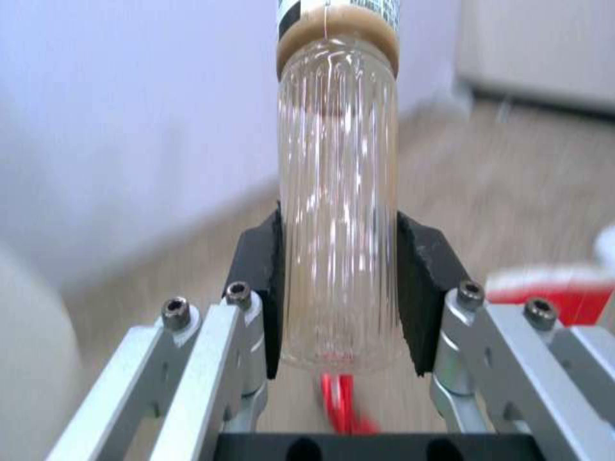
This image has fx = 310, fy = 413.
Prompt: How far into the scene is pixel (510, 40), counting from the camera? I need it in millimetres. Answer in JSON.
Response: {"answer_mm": 1024}

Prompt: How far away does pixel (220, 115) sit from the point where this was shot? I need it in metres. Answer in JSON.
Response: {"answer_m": 0.683}

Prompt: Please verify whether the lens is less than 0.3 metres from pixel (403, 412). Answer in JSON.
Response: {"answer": false}

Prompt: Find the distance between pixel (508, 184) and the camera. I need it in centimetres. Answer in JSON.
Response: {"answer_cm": 67.4}

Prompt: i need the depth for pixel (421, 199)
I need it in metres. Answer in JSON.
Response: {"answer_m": 0.668}

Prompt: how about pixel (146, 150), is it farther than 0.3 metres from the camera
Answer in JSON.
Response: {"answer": true}

